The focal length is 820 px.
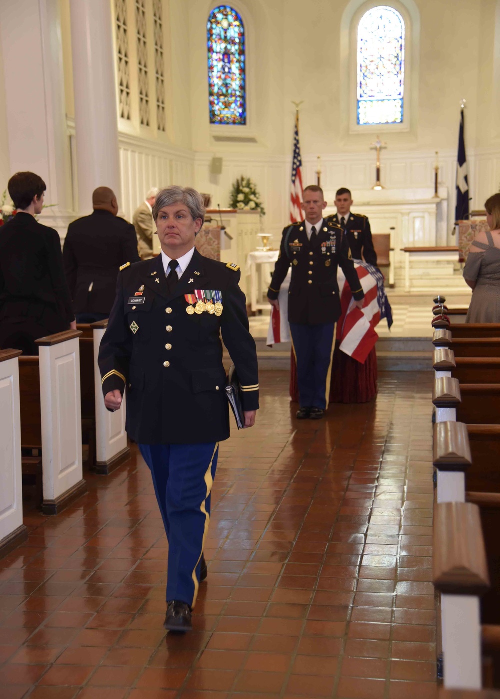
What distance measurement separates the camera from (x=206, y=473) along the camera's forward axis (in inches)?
111

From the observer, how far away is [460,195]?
14.5 m

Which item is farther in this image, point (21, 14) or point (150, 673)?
point (21, 14)

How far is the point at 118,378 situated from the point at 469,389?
1330 millimetres

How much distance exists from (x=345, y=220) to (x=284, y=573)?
442 centimetres

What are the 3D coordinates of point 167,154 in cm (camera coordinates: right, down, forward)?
(-133, -315, 1317)

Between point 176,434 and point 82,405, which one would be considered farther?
point 82,405

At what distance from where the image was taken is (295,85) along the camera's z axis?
50.7ft

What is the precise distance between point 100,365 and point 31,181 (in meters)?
1.77

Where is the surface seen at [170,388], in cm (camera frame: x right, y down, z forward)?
(-27, 13, 274)

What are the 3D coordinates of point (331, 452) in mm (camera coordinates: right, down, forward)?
(515, 651, 5148)

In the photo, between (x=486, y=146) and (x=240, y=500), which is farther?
(x=486, y=146)

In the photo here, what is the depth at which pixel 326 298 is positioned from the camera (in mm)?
5891

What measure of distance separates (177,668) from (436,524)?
1377 millimetres

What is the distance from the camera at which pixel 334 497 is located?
429cm

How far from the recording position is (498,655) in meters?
1.45

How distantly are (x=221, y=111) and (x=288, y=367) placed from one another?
8.36m

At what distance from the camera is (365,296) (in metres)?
6.54

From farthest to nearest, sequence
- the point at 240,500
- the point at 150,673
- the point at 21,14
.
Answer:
the point at 21,14
the point at 240,500
the point at 150,673

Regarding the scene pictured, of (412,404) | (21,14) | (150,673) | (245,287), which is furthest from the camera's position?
(245,287)

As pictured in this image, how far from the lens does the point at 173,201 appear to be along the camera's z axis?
2723 millimetres

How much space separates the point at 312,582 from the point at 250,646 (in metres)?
0.57

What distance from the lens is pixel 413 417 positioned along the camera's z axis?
6066mm
